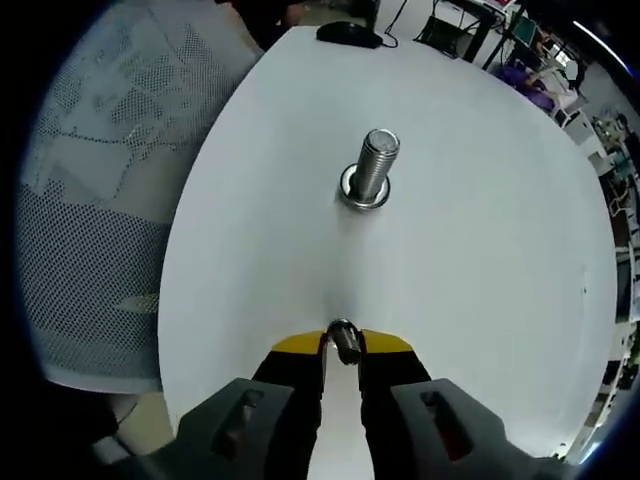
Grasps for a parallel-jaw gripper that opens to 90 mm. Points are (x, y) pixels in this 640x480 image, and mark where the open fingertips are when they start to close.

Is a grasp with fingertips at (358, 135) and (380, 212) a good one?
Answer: Yes

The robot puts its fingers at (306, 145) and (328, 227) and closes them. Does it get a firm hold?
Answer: No

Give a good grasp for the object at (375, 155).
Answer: [[341, 160], [401, 183]]

